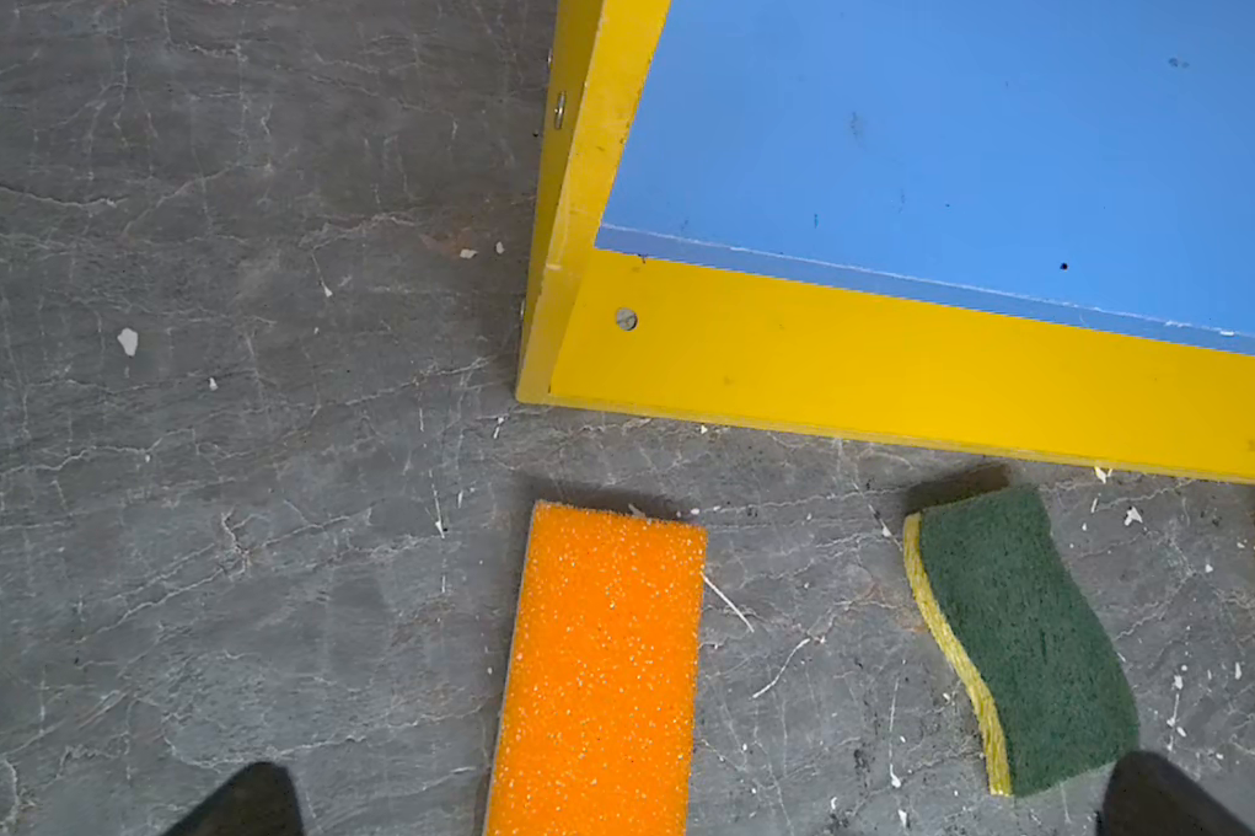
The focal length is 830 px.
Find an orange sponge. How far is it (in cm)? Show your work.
Pixel: (600, 690)
Edges: (507, 684), (695, 709)
Size in the image = sqrt((695 - 507)^2 + (709 - 684)^2) = 190 px
Physical size: about 6.8 cm
Distance from the camera = focal length * physical size / size in the image = 830 * 6.8 / 190 = 29.7 cm
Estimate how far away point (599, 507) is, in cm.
34.2
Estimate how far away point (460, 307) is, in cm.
35.6
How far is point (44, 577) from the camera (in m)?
0.282
